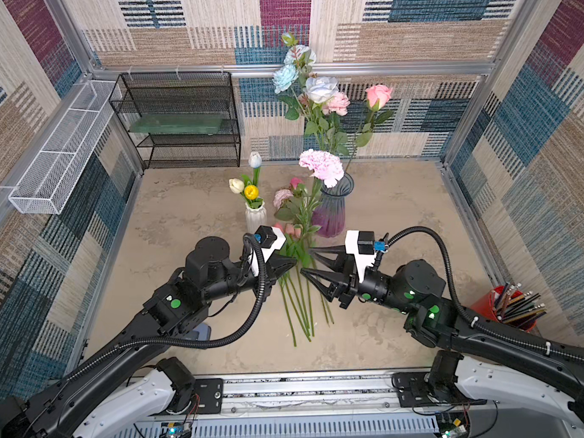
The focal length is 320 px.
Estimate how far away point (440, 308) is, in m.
0.564
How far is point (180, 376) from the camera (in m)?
0.661
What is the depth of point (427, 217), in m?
1.074
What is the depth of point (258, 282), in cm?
59.4
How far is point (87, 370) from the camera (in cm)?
43.8
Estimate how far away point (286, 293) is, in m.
0.907
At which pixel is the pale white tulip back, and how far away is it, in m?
(255, 160), 0.814 m
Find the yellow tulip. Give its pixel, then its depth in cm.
(251, 192), 73.7 cm
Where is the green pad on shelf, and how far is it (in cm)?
(146, 123), 100.1 cm
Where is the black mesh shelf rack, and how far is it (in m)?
(170, 118), 1.088 m
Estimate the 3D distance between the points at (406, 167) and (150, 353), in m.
1.064
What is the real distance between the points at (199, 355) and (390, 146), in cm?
96.2
